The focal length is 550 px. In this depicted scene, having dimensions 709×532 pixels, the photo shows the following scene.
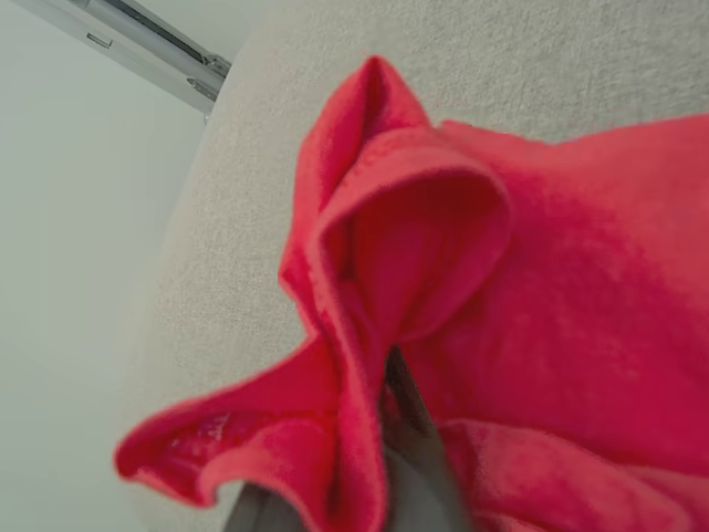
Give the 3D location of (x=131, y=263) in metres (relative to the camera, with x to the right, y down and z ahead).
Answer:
(-0.391, -0.004, 0.938)

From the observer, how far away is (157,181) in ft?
3.126

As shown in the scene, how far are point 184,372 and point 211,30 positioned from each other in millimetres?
902

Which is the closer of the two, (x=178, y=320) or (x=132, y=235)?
(x=178, y=320)

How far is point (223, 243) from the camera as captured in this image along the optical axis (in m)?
0.443

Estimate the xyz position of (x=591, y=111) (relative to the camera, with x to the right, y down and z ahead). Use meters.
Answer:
(0.084, -0.055, 0.202)

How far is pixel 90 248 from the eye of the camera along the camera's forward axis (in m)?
0.907

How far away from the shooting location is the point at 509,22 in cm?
26.3

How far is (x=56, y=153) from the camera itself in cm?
87.5

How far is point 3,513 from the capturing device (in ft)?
2.803

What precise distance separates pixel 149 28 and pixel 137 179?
39.3 centimetres

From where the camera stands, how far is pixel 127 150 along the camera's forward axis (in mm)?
926

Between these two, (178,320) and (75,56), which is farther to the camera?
(75,56)

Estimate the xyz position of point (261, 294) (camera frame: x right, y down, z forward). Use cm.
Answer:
(-6.1, 1.9, 35.2)

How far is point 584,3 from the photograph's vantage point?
0.751 ft

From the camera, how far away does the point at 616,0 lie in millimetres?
217

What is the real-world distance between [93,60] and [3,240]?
1.074 feet

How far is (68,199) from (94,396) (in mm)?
336

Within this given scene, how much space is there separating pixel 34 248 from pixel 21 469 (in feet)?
1.234

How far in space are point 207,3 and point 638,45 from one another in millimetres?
1022
